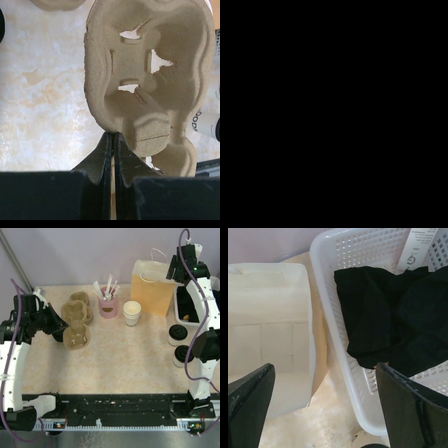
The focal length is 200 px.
- How far left or right of the fingertips is the white basket near column 372, row 413?
- 7.5cm to the right
- How much more forward travel do the fingers need to be level with the white basket near column 372, row 413?
- Around 3.9cm
- Distance the end effector must still advance to come level with the black cloth near column 420, row 310?
- Around 15.5cm
- Relative to my gripper, is the black cloth near column 420, row 310 on the left or the right?
- Right
